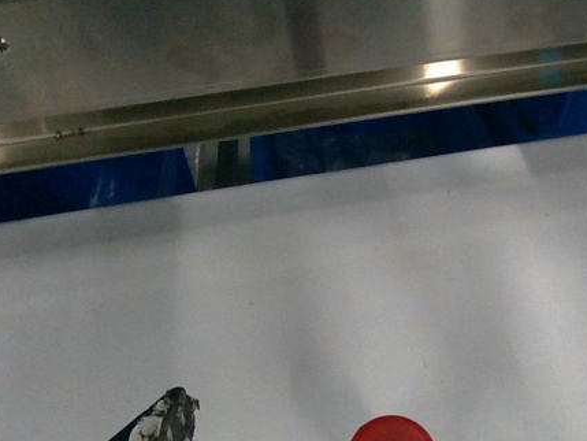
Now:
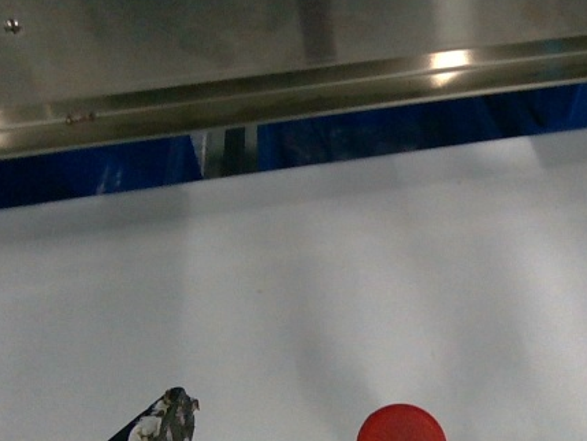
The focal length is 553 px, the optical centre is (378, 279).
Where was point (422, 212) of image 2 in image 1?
[413, 222]
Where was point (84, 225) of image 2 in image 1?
[76, 238]
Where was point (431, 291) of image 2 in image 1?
[423, 300]
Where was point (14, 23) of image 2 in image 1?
[1, 41]
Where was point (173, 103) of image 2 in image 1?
[163, 117]
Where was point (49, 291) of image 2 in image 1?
[42, 305]
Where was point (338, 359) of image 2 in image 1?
[331, 370]
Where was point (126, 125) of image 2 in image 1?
[116, 139]
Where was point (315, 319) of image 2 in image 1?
[307, 330]
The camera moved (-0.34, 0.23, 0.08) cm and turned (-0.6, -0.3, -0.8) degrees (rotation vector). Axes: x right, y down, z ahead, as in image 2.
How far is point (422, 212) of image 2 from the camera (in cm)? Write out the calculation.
In image 1: (413, 222)
Lens distortion: small
With the camera's turn undone = (413, 222) rotated by (0.6, 0.3, 0.8) degrees = (417, 217)
Disparity in x = 417 - 422 = -5 px, too small to triangulate
Estimated depth ≈ 39.2 cm
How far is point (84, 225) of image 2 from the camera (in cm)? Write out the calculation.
In image 1: (76, 238)
Lens distortion: small
With the camera's turn undone = (76, 238) rotated by (0.6, 0.3, 0.8) degrees = (80, 228)
Disparity in x = 80 - 84 = -4 px, too small to triangulate
Estimated depth ≈ 39.5 cm
